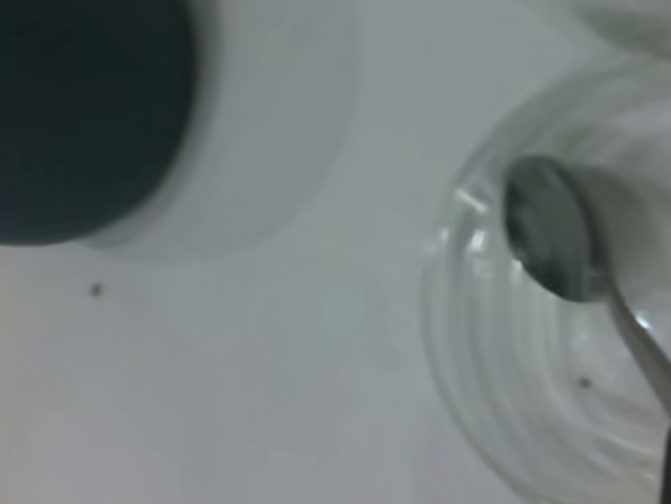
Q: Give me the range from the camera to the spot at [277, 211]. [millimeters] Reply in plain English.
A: The spot at [277, 211] sits 272 millimeters from the camera.
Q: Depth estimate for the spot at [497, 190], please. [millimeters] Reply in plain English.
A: The estimated depth of the spot at [497, 190] from the camera is 228 millimeters.
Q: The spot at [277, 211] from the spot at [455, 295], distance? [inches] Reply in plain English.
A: The distance of the spot at [277, 211] from the spot at [455, 295] is about 2.3 inches.
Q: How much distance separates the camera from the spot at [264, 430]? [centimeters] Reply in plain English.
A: The camera sees the spot at [264, 430] at a depth of 26.9 centimeters.
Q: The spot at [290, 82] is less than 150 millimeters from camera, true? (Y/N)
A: N.
